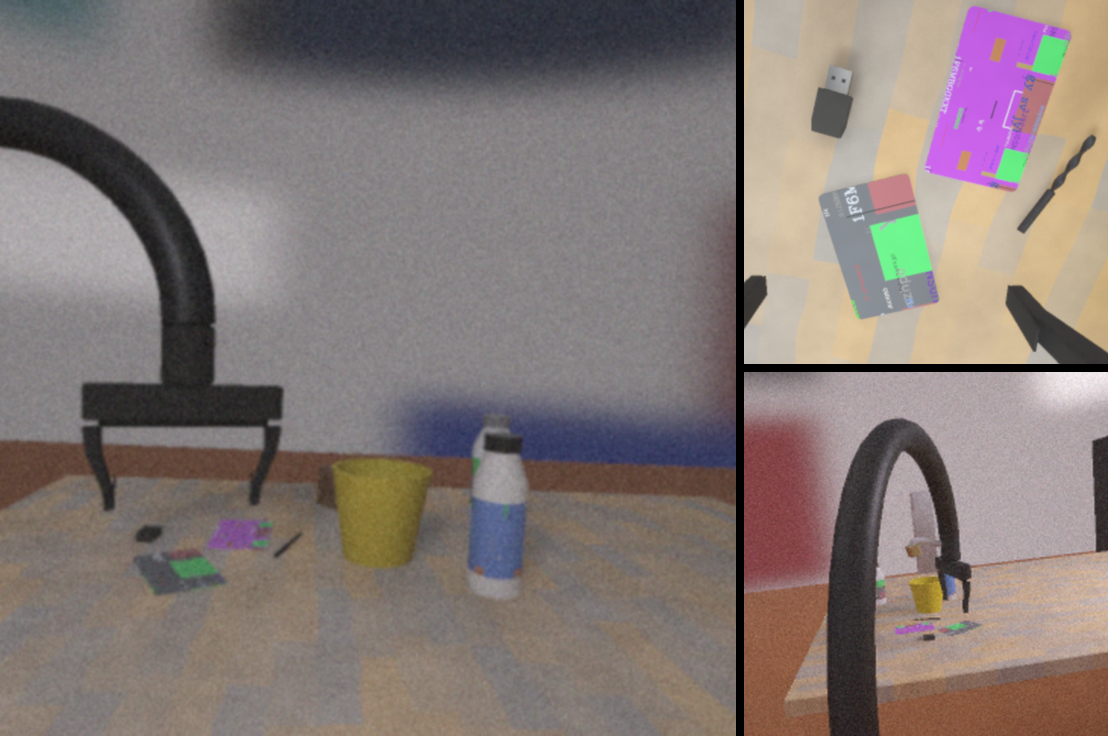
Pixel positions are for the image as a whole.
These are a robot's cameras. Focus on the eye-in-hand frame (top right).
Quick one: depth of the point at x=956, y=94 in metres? 0.164
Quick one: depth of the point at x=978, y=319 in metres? 0.199
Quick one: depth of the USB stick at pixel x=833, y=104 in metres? 0.148
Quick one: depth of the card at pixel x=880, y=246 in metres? 0.178
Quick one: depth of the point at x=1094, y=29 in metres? 0.167
